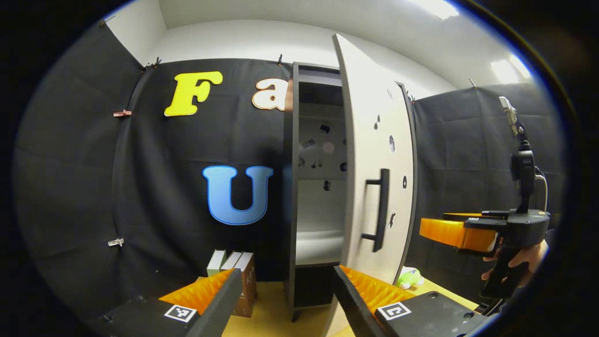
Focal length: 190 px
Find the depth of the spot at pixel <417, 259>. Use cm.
99
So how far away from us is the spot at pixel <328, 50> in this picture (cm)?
105
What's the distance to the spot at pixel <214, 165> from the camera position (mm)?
756
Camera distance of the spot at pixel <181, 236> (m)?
0.66
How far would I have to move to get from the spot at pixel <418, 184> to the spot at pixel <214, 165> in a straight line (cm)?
120
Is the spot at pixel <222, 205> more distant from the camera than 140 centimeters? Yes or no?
No.
